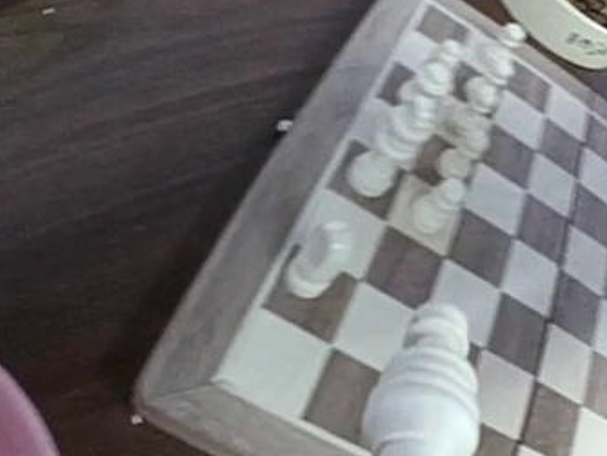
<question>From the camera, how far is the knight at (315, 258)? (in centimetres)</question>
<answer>Approx. 20.8 cm.</answer>
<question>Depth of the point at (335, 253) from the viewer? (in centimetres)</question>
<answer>Approx. 20.1 cm.</answer>
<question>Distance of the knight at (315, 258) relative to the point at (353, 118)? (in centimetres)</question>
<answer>Approx. 9.2 cm.</answer>
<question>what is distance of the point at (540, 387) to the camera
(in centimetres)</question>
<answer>Approx. 24.3 cm.</answer>
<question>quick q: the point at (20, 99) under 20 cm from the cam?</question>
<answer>No.</answer>
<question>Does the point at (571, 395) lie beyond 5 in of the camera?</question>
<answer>Yes.</answer>
